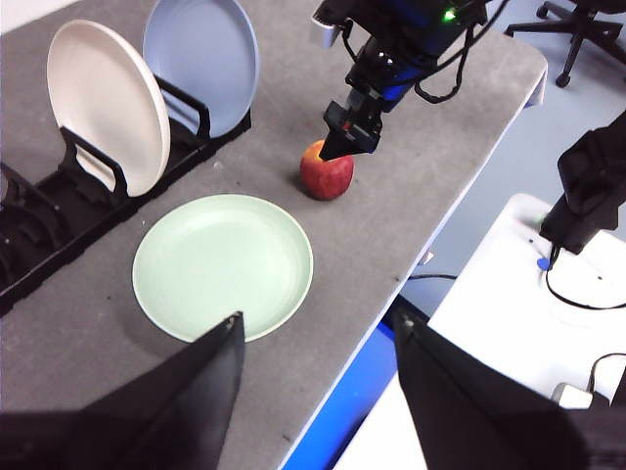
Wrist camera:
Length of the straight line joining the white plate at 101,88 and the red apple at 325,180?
11.3 inches
